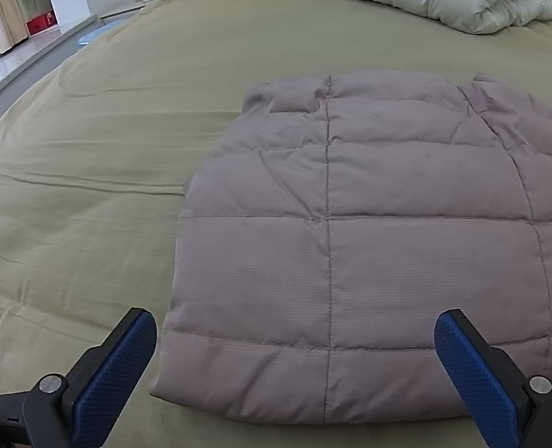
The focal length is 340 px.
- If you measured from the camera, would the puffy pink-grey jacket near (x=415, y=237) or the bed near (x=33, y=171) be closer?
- the puffy pink-grey jacket
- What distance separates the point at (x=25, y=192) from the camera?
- about 364 millimeters
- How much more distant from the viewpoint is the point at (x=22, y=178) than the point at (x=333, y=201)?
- about 194 millimeters
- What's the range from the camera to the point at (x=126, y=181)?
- about 352 millimeters
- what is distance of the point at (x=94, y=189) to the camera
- about 352 millimeters
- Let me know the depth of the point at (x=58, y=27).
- about 1629 millimeters
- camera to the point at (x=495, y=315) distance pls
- about 140 millimeters
